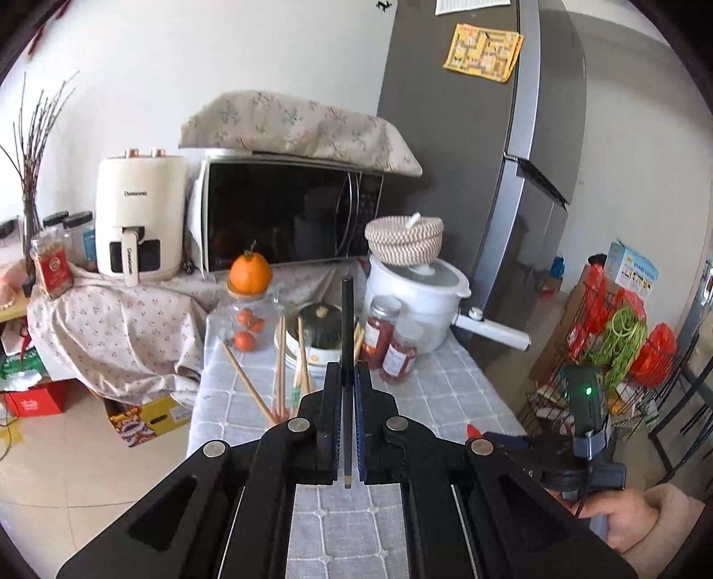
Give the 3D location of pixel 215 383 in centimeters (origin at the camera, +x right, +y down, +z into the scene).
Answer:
(-24.4, 15.0, 44.1)

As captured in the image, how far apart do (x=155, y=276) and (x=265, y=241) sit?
0.910ft

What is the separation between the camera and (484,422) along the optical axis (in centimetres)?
46.2

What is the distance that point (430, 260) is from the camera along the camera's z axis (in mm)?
569

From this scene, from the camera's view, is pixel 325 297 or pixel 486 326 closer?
pixel 486 326

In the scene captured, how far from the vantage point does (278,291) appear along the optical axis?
2.380ft

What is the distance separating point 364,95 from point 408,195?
1.534 ft

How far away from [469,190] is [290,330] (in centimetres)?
61.3

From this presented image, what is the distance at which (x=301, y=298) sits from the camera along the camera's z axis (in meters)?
0.78

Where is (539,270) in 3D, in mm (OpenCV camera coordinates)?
(877, -139, 1032)

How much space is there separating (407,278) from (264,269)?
28.5 centimetres

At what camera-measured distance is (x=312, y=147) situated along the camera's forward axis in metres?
0.53

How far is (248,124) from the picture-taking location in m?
0.41

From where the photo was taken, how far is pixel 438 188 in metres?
0.77

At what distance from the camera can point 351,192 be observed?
25.34 inches

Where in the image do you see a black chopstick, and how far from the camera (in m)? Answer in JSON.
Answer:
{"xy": [346, 321], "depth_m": 0.138}

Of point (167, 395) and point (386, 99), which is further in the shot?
point (386, 99)

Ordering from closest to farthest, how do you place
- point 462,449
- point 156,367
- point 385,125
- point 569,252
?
point 462,449 < point 156,367 < point 385,125 < point 569,252
